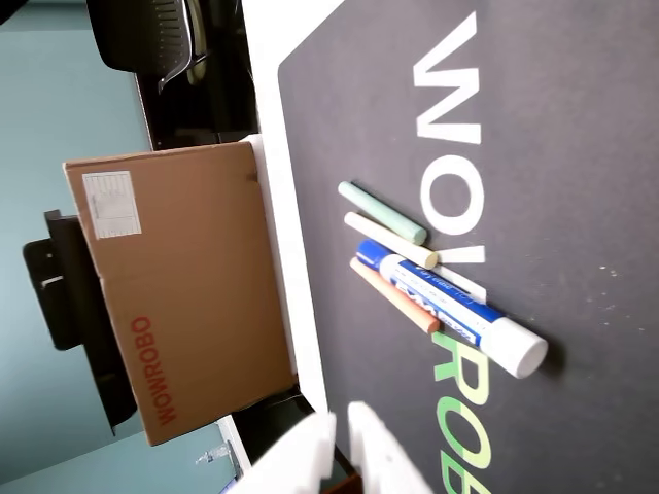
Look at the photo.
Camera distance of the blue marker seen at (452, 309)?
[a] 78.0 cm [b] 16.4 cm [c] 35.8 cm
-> [b] 16.4 cm
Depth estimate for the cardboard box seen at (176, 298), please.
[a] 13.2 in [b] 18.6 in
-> [b] 18.6 in
